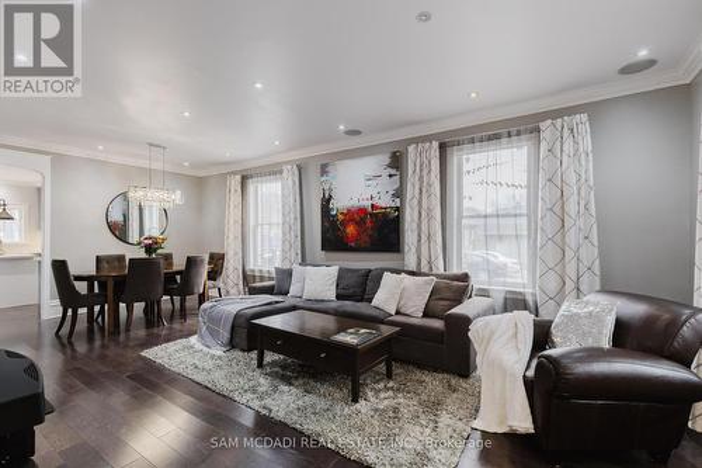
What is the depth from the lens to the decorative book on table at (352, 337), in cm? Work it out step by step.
Opposite edges: (331, 336), (378, 336)
Physical size across the view ≈ 37.1 cm
Size in the image = 378 − 331 = 47 px
Focal length ≈ 330 px
Distance from the camera = focal length × physical size ÷ size in the image = 330 × 37.1 ÷ 47 = 260.5 cm
